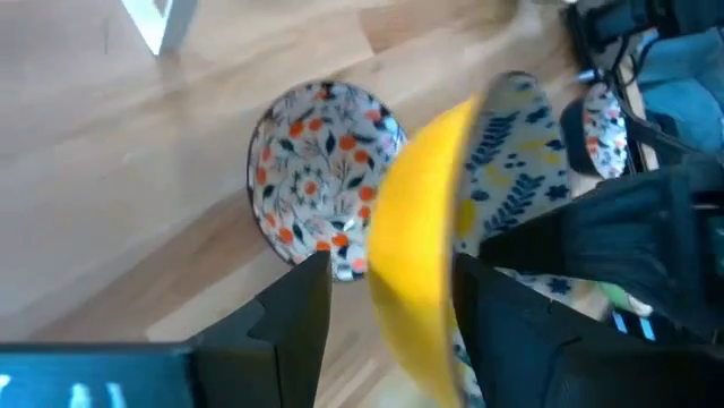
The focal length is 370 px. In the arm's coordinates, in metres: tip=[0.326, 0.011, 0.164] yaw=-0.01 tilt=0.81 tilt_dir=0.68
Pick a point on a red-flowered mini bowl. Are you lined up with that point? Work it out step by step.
Red-flowered mini bowl: at (328, 139)
Going straight down, the gripper lands at: (225, 263)
Gap right in the image ≈ 0.060 m
Gap up in the image ≈ 0.086 m
Image right, in the arm's axes = (cos(yaw), sin(yaw)) = (cos(-0.01), sin(-0.01)) = (1.000, -0.010)
Image up, in the arm's axes = (-sin(yaw), cos(yaw)) = (0.010, 1.000)
Move = gap right × image right + gap up × image up = 0.060 × (1.000, -0.010) + 0.086 × (0.010, 1.000) = (0.061, 0.085) m
Target = tip + move = (0.326, 0.011) + (0.061, 0.085) = (0.387, 0.096) m
Length of the move = √(0.061² + 0.085²) = 0.105 m
Lined up (within 0.02 m)? 0.105 ≥ 0.02, so no
